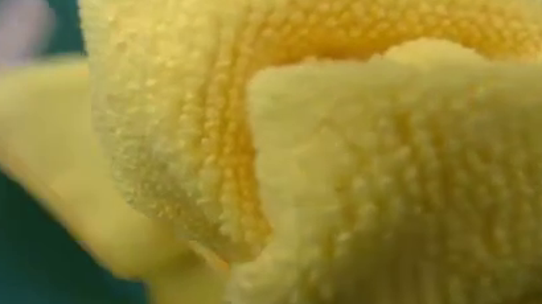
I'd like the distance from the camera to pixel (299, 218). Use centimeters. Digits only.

6.0

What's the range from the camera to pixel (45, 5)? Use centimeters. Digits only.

20.3

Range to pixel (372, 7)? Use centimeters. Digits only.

6.9

